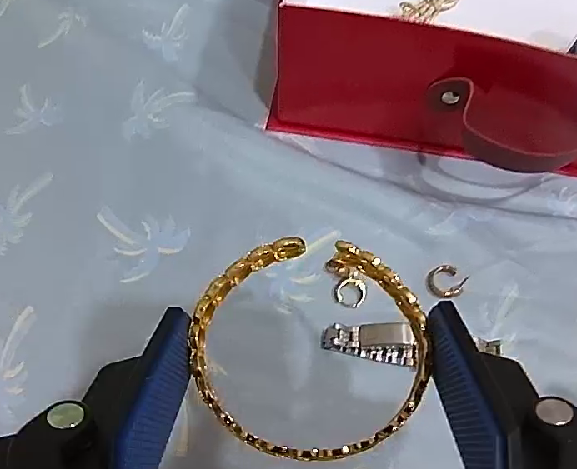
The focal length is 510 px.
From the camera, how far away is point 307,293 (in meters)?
0.25

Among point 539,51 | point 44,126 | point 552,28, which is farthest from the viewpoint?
point 552,28

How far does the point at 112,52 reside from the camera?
13.07 inches

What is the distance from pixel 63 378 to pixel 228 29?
26.2 cm

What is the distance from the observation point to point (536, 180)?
29.2cm

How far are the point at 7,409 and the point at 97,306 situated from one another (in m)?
0.07

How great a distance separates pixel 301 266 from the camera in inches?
10.11

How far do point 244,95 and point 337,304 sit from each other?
0.15m

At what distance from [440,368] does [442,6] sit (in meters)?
0.33

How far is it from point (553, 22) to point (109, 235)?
0.38 m

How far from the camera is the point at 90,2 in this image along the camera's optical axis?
0.36 m

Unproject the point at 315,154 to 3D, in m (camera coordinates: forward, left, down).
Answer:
(0.295, -0.016, -0.046)

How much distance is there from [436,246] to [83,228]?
0.19 metres

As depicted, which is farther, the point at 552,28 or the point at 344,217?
the point at 552,28

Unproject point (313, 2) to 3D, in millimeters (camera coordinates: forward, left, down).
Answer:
(360, -19, -174)

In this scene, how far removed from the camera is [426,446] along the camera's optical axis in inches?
8.32

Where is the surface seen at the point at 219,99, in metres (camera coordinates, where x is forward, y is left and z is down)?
(0.314, 0.044, -0.085)

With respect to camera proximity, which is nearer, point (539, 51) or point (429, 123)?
point (539, 51)

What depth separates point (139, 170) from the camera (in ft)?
0.92

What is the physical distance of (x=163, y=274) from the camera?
0.25 meters

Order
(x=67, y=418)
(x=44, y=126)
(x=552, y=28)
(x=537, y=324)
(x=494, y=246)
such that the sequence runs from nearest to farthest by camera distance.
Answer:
1. (x=67, y=418)
2. (x=537, y=324)
3. (x=494, y=246)
4. (x=44, y=126)
5. (x=552, y=28)

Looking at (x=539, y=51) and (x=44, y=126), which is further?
(x=44, y=126)

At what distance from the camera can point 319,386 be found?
8.87 inches
